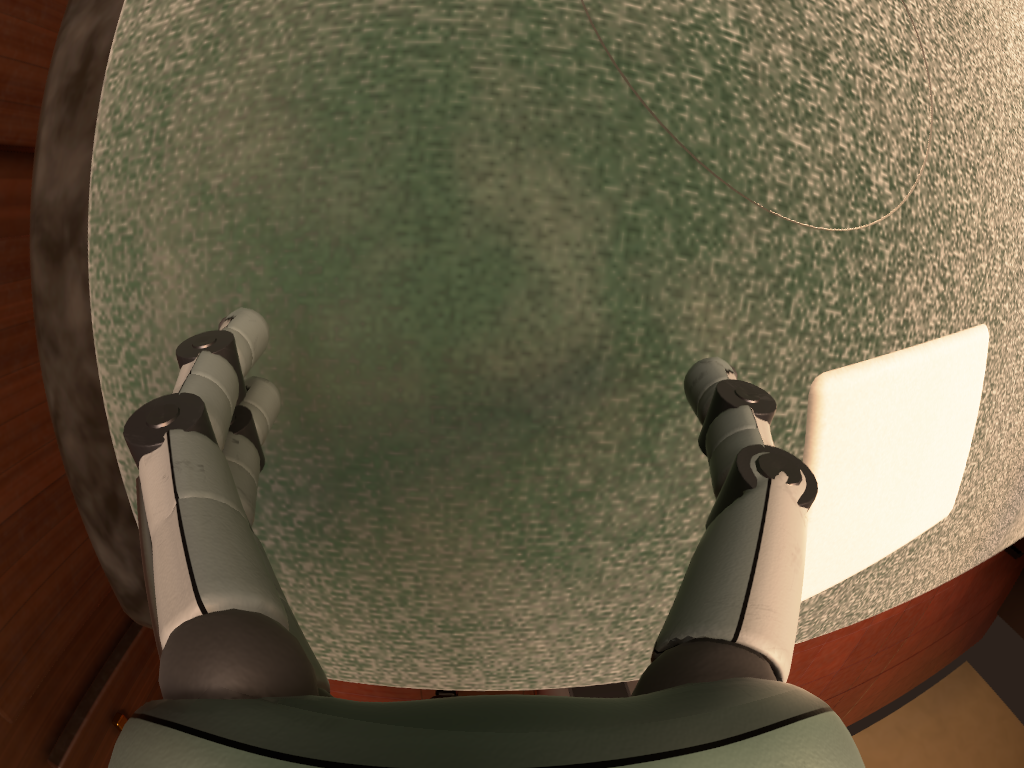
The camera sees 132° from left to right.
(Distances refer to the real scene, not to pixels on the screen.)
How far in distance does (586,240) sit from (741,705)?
0.159 metres

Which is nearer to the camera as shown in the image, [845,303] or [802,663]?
[845,303]

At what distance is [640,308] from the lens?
17.4cm

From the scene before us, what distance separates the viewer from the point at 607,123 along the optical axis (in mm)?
150

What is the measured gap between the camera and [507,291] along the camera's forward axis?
0.168 m

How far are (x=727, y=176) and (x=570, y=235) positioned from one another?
76 mm

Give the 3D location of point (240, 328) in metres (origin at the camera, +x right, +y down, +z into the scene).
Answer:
(-0.072, -0.015, 0.102)

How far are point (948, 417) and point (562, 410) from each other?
11.52 inches

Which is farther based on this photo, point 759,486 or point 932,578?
point 932,578

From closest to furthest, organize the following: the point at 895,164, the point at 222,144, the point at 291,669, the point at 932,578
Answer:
the point at 291,669 → the point at 222,144 → the point at 895,164 → the point at 932,578

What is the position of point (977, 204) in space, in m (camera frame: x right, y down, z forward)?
(0.326, -0.126, 0.167)

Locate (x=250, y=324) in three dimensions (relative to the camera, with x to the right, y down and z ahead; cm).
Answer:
(-7.2, -1.6, 10.7)

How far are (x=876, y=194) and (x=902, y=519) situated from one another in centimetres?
23.4

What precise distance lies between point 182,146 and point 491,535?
0.751 feet

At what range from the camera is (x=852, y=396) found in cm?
19.1

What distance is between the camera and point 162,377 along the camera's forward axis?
0.165 m

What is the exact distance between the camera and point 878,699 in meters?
2.205

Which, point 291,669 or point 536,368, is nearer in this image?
point 291,669

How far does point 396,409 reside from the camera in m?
0.179

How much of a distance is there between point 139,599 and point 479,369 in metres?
0.326

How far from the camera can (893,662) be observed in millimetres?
1965

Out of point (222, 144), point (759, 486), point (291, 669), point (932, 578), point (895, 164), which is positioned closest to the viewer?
point (291, 669)

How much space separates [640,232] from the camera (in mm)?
165
